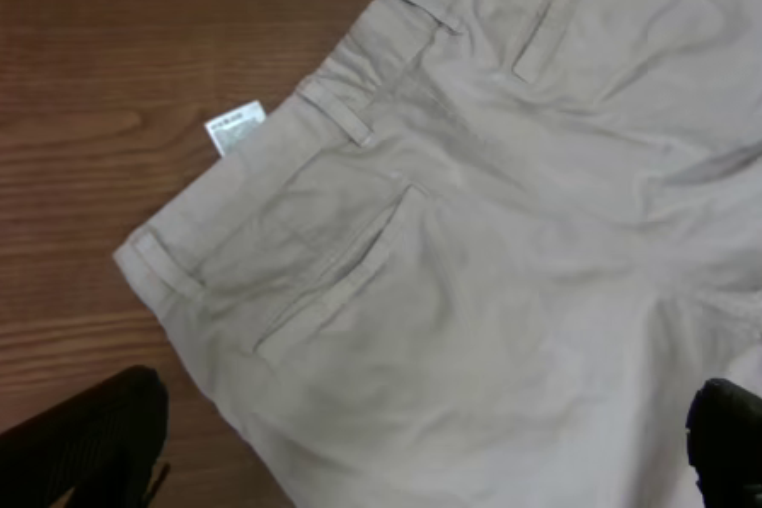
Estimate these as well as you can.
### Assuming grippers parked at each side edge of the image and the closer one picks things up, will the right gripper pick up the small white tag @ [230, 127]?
no

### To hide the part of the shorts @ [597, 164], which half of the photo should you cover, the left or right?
right

